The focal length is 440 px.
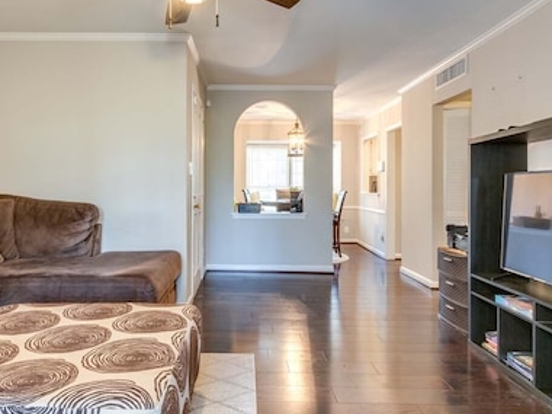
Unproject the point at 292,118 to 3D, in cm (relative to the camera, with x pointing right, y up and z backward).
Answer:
(33, 178, -872)

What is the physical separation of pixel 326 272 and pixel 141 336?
4.04 meters

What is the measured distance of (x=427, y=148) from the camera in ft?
16.5

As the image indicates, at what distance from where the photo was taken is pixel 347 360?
293 centimetres

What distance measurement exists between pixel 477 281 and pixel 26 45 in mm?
4210

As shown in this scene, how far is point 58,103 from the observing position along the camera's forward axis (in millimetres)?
3906

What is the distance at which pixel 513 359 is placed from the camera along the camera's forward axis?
8.83 ft

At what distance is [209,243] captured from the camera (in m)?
5.82

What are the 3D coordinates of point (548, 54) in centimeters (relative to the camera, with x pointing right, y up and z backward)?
(188, 106, -300)

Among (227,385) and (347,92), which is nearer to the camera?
(227,385)

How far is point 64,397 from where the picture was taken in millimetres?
1401

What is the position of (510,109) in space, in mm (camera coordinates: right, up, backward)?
(1858, 776, -3452)

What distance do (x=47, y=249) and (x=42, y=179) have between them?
0.72 metres

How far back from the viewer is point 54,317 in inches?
87.4

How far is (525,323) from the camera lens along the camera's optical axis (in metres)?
2.81

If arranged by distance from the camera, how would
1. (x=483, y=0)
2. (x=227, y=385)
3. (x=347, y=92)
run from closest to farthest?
(x=227, y=385) < (x=483, y=0) < (x=347, y=92)

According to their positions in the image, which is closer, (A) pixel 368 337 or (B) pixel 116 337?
(B) pixel 116 337

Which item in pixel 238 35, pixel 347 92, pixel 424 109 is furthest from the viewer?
pixel 347 92

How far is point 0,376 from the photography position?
1.52 m

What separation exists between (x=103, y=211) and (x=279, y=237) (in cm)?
248

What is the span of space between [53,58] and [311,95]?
307 cm

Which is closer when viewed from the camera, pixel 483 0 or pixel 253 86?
pixel 483 0

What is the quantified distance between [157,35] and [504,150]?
2.98 m
